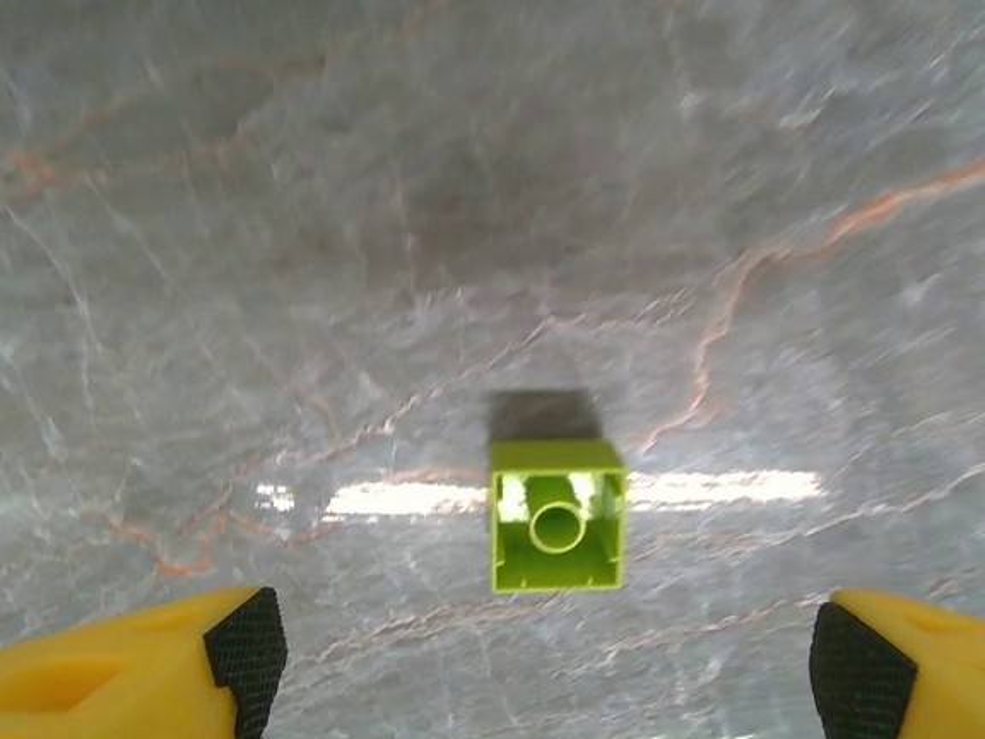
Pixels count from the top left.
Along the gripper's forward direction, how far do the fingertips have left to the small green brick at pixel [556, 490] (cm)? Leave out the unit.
6.3
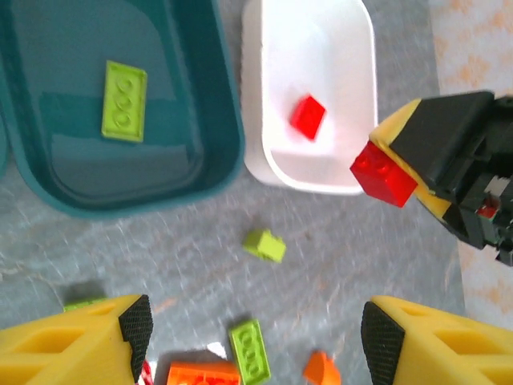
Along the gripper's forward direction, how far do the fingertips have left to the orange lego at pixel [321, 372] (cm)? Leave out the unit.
16.0
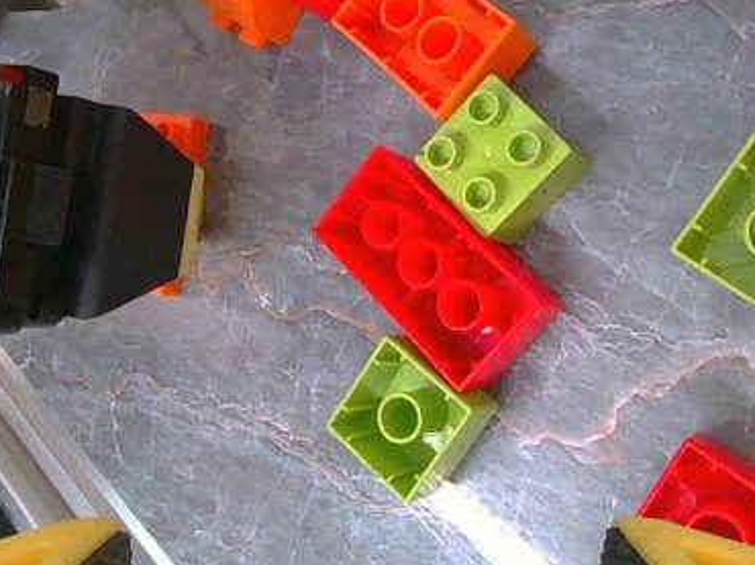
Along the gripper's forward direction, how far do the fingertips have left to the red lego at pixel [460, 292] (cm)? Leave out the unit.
11.3
